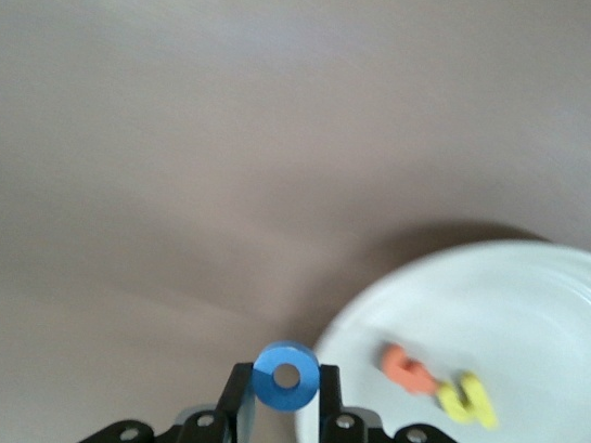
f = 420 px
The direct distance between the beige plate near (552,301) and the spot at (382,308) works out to 0.085 m.
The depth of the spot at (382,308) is 0.206 m.
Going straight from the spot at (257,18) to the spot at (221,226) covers 0.099 m.
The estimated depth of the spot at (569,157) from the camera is 0.190 m.
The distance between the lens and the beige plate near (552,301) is 0.200 m.
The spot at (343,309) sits 0.221 m from the camera.
